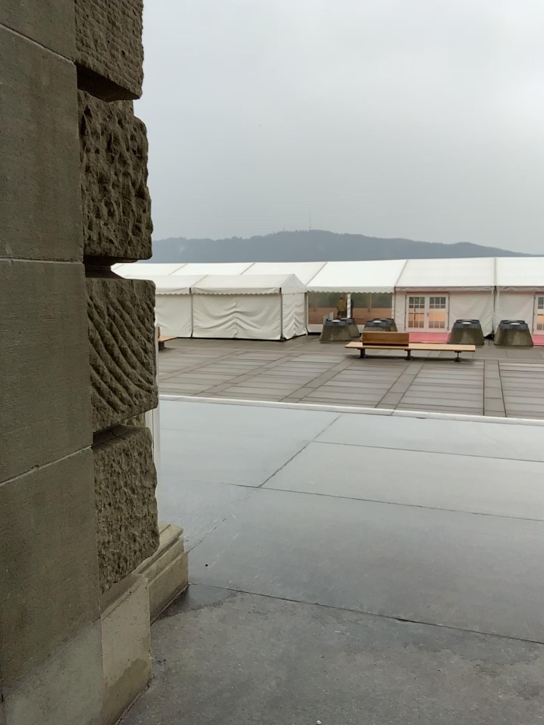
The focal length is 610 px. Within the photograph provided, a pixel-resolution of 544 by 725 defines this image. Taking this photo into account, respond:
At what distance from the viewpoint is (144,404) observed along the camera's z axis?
2020mm

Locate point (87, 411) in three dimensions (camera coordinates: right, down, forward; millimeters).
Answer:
(-512, 139, 1672)

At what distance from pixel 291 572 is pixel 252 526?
1.98 ft

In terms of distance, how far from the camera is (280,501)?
3943 millimetres

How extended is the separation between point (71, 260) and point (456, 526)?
2760 mm

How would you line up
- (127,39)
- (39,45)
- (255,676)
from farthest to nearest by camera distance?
1. (255,676)
2. (127,39)
3. (39,45)

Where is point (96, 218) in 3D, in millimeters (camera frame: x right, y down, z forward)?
(-503, -405, 1720)

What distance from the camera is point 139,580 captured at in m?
2.06

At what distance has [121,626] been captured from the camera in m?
1.97

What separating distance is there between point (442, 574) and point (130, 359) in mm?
1934

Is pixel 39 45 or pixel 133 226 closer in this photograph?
pixel 39 45

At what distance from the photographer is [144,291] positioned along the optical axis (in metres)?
1.99

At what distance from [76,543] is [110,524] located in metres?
0.21

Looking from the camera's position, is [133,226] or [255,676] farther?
[255,676]

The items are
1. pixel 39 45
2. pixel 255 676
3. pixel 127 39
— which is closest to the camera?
pixel 39 45

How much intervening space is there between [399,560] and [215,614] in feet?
3.34

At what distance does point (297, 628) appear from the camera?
8.13ft

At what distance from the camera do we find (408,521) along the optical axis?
358 cm

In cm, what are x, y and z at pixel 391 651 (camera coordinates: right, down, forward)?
(45, 112, 232)

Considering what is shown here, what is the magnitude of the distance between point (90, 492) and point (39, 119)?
0.99 metres

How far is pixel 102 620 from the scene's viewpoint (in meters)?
1.81

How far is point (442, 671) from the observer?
221cm
